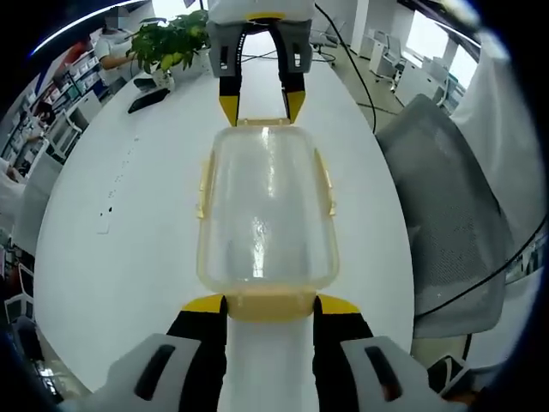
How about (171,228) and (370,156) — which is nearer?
(171,228)

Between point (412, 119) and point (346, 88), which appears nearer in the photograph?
point (412, 119)

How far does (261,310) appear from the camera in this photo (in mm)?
107

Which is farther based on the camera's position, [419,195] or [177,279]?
[419,195]

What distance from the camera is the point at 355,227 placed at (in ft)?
0.856

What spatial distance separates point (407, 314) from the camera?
0.197m

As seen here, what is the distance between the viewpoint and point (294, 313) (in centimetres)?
10.7

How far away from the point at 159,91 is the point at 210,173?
2.054 ft

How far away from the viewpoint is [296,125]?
0.355m

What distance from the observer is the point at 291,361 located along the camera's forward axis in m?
0.182

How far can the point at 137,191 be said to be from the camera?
0.292 metres

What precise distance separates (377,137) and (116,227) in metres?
0.601

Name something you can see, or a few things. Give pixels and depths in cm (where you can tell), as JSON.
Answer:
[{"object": "white table", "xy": [129, 223], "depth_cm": 26.4}, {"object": "green plant", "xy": [171, 39]}, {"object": "clear plastic container", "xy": [267, 210]}, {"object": "grey chair", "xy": [450, 215]}]

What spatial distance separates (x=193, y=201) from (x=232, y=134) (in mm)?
145

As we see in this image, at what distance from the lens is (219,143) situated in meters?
0.179

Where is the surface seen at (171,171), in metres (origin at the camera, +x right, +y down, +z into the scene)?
(-0.194, -0.081, 0.308)

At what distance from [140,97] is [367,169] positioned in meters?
0.851

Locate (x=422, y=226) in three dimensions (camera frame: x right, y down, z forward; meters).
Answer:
(0.295, 0.026, 0.262)
